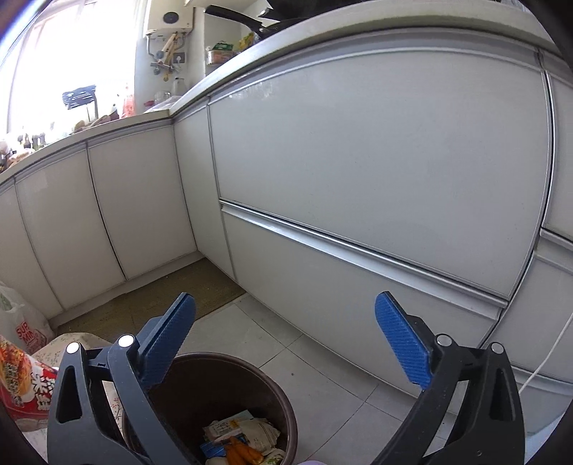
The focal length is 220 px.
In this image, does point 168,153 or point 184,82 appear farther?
point 184,82

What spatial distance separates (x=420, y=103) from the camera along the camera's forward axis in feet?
0.64

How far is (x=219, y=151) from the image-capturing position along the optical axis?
563 mm

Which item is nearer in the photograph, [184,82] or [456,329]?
[456,329]

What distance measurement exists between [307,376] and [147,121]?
3.561 feet

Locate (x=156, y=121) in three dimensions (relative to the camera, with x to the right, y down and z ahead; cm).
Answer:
(-55.5, -47.6, 73.2)

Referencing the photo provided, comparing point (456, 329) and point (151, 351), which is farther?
point (456, 329)

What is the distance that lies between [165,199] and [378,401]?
1081 mm

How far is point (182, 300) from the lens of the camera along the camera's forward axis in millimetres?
96

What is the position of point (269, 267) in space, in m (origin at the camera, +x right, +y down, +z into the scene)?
(-0.047, 0.088, 0.575)

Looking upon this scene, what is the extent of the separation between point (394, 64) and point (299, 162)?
0.23 metres

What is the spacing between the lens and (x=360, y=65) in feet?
0.73

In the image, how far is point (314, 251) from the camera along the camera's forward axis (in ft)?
1.39

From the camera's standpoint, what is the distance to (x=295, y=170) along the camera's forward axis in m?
0.39

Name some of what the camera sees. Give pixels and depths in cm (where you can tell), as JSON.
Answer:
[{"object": "brown bin", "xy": [251, 379], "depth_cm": 28.7}, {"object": "orange peel", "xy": [244, 453]}, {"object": "cabinets", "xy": [358, 179], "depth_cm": 30.2}]

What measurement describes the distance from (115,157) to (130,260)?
1.501 feet

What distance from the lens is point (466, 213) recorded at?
200mm

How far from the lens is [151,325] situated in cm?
7.5
